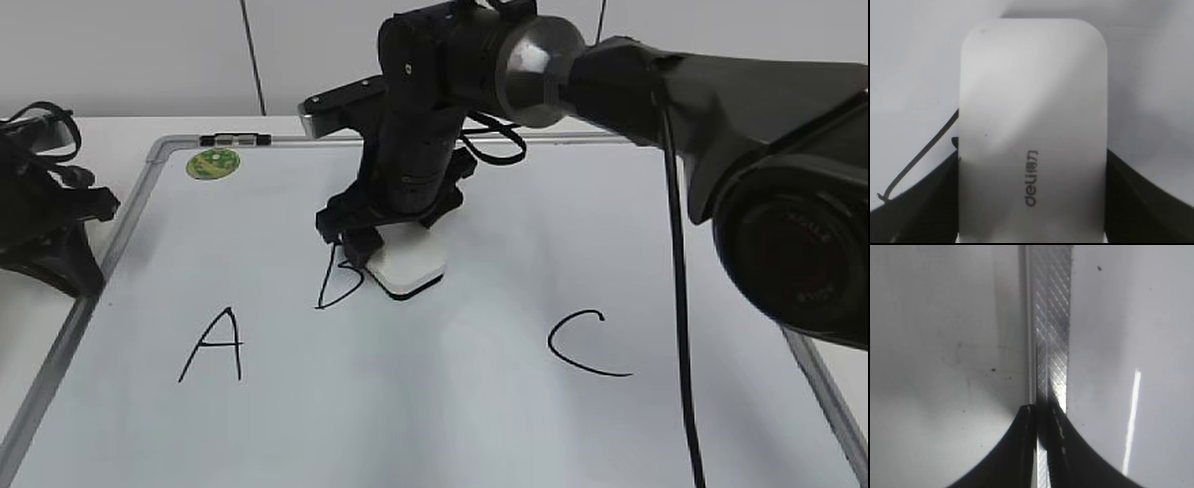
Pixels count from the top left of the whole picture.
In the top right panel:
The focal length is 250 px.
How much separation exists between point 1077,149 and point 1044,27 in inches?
2.01

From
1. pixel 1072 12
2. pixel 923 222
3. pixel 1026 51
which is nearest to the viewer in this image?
pixel 923 222

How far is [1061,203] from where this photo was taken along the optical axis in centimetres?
10.1

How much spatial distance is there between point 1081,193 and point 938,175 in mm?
55

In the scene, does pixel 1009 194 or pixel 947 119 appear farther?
pixel 947 119

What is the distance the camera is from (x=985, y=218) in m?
0.101

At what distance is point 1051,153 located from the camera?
0.100 m

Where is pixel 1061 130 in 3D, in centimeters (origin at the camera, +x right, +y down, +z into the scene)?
(1.1, 0.7, 9.9)

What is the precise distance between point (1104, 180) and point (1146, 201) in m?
0.027

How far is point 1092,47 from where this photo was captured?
101 mm

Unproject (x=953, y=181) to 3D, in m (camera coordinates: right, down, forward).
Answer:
(-0.030, 0.026, 0.096)

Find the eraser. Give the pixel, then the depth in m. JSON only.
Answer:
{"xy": [1032, 127], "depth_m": 0.100}

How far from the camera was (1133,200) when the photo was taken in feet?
0.259

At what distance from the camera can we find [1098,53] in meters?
0.101

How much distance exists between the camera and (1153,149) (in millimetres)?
137

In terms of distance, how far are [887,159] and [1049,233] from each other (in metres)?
0.101

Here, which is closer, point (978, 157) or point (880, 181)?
point (978, 157)

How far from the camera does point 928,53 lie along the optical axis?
137 mm
